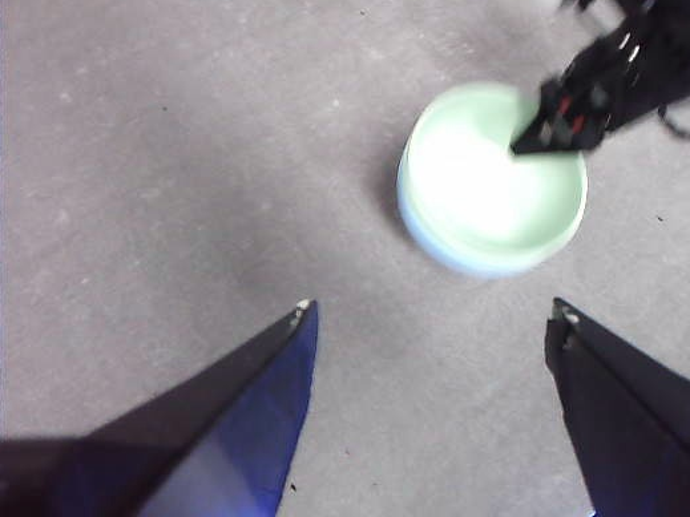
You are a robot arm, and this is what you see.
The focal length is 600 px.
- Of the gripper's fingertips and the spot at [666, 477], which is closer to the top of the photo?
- The gripper's fingertips.
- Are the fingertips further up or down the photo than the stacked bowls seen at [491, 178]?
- Down.
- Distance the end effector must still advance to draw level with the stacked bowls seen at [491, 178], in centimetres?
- 34.8 centimetres.
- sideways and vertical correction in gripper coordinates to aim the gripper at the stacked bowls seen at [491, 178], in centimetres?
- 4.6 centimetres right; 8.4 centimetres down.
